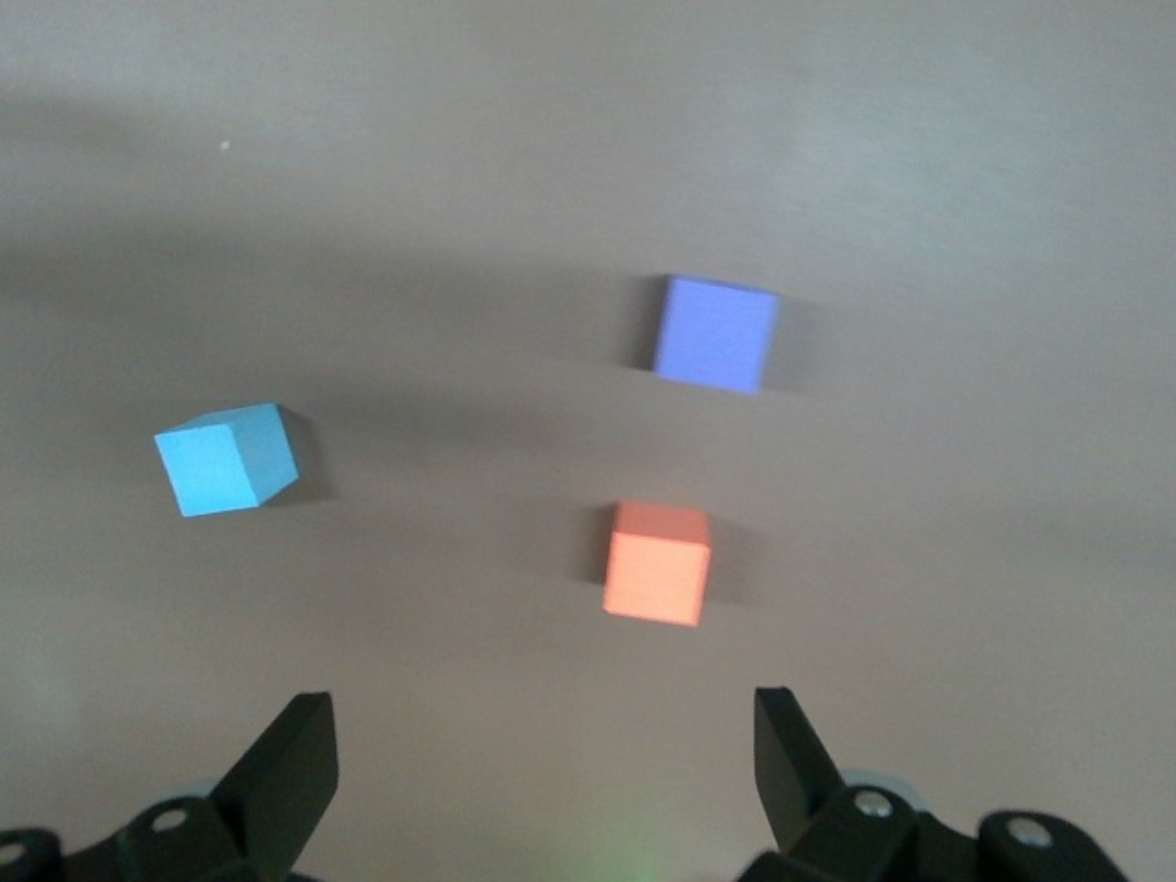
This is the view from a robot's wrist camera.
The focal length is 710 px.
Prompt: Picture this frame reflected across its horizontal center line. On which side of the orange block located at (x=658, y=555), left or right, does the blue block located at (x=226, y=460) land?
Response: left

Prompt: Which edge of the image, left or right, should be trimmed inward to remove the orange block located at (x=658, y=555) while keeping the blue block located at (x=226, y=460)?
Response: right

